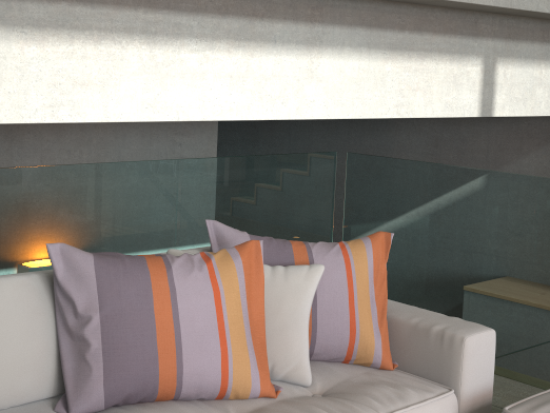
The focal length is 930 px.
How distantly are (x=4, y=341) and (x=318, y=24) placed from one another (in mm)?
2151

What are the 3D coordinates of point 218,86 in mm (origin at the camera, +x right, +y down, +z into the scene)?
(-234, -496, 3830)

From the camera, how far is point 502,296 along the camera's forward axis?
457 centimetres

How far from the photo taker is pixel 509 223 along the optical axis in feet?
14.8

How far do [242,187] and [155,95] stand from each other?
1200 millimetres

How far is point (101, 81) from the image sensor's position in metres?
3.42

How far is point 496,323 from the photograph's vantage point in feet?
15.1

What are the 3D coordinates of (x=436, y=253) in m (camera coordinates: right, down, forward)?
(0.81, 0.23, 4.82)

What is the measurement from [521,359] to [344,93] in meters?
1.50

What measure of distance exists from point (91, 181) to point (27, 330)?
1.33 metres

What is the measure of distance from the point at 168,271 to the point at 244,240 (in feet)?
1.65

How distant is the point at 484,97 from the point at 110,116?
99.0 inches

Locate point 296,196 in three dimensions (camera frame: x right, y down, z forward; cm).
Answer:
(11, -6, 501)

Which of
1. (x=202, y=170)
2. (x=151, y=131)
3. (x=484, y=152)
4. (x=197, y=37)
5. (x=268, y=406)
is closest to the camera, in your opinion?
(x=268, y=406)

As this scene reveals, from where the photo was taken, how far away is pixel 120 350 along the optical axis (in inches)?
109

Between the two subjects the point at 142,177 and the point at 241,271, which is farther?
the point at 142,177

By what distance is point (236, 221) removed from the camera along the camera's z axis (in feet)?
15.5

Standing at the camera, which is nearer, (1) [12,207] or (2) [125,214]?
(1) [12,207]

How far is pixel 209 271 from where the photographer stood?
292 centimetres

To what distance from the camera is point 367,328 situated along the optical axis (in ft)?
10.7

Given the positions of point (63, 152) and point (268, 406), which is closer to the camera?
point (268, 406)

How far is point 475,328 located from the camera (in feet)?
10.7

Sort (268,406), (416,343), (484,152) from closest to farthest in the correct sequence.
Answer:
(268,406) < (416,343) < (484,152)
